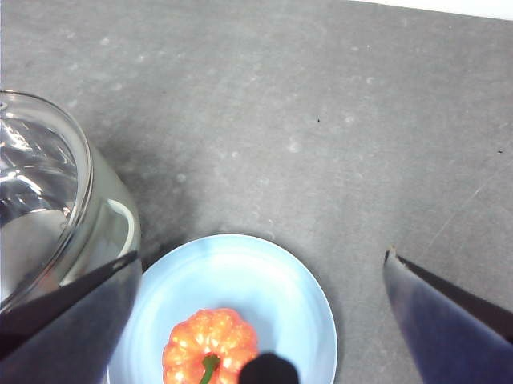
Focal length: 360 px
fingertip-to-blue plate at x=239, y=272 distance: 24.1 cm
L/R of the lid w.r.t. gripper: Left
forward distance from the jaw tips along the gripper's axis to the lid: 23.6 cm
